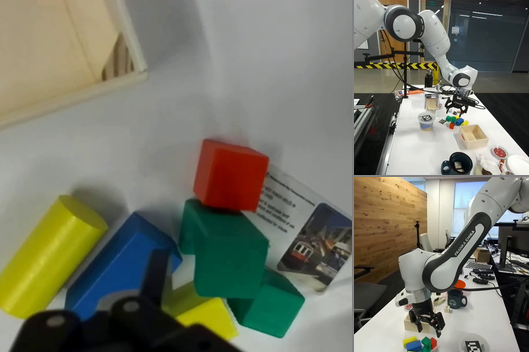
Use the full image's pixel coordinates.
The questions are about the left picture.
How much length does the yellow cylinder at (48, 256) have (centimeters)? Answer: 6.4
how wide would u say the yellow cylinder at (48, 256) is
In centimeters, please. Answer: 2.7
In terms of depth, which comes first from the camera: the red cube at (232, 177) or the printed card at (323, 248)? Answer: red cube
